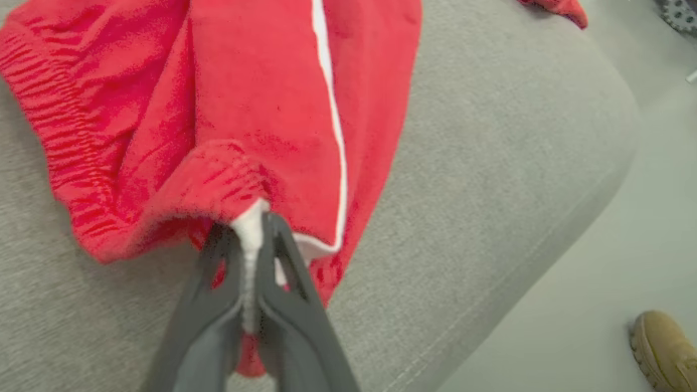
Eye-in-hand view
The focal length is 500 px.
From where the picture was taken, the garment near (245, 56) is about 7 inches away.
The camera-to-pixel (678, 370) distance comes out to 35 inches.
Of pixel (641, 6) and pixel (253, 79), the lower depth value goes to pixel (253, 79).
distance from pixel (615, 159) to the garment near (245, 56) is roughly 15 inches
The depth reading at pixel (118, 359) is 6 inches.
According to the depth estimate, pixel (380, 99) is 9 inches from the camera.
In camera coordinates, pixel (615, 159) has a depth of 18 inches.
